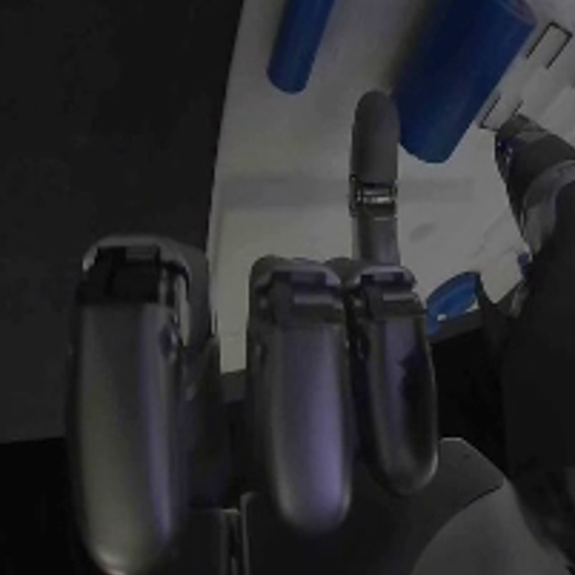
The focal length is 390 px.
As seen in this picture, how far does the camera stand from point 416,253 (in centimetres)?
25.4

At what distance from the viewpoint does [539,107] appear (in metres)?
0.155

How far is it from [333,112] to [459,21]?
5.9 centimetres

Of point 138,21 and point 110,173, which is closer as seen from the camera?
point 138,21

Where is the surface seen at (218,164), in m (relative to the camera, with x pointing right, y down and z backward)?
(-0.029, -0.038, -0.157)

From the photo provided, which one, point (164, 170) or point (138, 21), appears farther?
point (164, 170)

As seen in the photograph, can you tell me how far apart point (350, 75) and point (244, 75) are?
0.038 m

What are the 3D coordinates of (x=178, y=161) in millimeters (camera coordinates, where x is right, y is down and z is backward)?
(-46, -39, -157)

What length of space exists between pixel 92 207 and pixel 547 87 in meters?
0.220

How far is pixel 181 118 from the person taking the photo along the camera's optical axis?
14.1 cm

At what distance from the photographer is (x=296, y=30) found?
0.323ft

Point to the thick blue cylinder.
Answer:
[459, 52]

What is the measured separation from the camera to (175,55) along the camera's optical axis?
11.9cm

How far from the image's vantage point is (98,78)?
12.2 cm

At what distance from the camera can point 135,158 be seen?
0.154 meters

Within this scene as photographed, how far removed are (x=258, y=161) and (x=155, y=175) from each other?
0.045 meters

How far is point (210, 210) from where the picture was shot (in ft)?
0.596
